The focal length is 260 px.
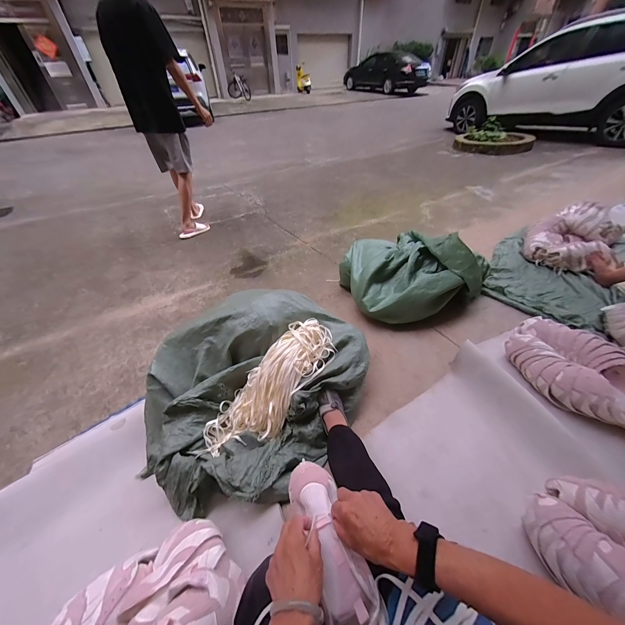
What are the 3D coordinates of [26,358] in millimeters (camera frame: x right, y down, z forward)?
(-1367, 220, 1258)

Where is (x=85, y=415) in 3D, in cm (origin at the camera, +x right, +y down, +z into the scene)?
(-93.1, 42.2, 107.8)

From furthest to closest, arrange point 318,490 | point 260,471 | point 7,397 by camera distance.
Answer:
point 7,397
point 260,471
point 318,490

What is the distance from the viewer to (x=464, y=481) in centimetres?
81.6

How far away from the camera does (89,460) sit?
88.9 cm

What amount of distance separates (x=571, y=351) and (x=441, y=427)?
0.620m

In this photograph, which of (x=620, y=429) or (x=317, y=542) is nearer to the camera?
(x=317, y=542)

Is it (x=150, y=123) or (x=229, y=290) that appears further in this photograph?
(x=150, y=123)

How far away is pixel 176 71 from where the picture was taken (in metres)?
1.841

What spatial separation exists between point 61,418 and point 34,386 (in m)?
0.244

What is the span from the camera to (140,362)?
125.1cm

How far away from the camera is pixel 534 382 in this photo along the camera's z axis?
3.302 feet

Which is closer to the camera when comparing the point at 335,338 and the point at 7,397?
the point at 335,338

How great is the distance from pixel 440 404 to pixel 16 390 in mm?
1747

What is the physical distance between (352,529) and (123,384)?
120.7 cm

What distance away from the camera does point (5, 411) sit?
3.418ft

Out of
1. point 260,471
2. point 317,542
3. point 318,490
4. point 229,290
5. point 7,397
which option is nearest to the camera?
point 317,542

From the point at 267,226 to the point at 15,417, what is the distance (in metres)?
2.021

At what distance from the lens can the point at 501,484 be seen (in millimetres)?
791

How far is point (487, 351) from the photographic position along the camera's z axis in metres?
1.129

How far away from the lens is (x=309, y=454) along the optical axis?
2.784 ft

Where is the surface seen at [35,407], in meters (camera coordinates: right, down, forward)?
(-1.132, 0.390, 1.075)

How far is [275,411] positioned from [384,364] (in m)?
0.522
